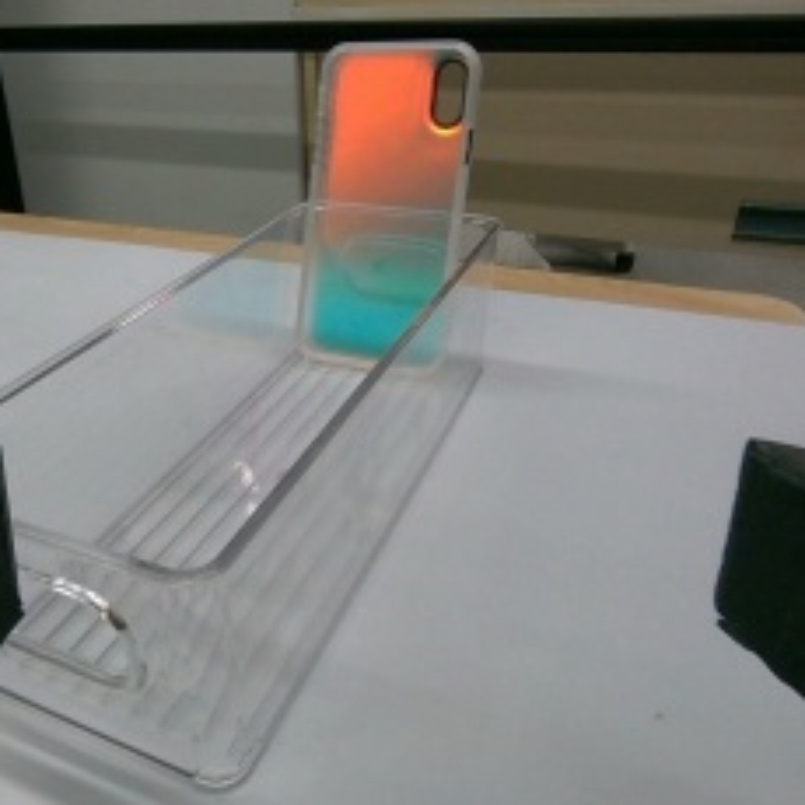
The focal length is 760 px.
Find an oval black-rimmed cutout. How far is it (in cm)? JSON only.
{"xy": [449, 78], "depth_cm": 33.5}
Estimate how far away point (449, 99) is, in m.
0.34
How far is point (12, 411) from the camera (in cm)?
22.4
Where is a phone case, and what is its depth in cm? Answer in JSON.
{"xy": [397, 99], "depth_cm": 34.4}
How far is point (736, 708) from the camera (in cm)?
20.2
